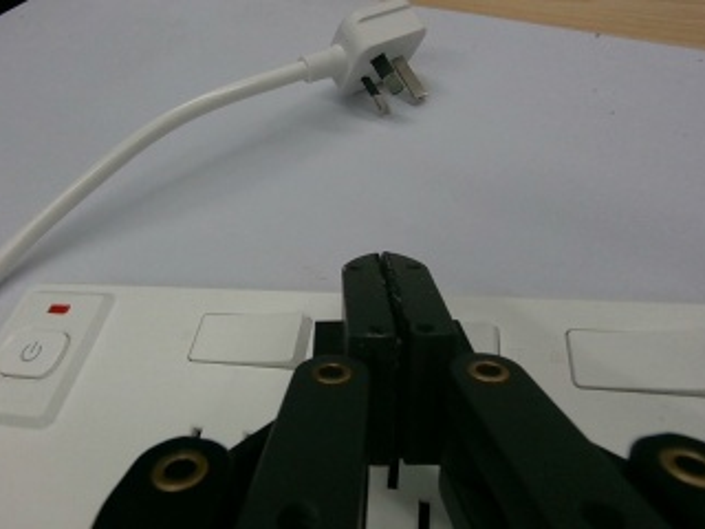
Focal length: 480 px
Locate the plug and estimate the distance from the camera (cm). (380, 51), 19.2 cm
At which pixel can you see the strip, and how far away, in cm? (536, 316), 11.0 cm
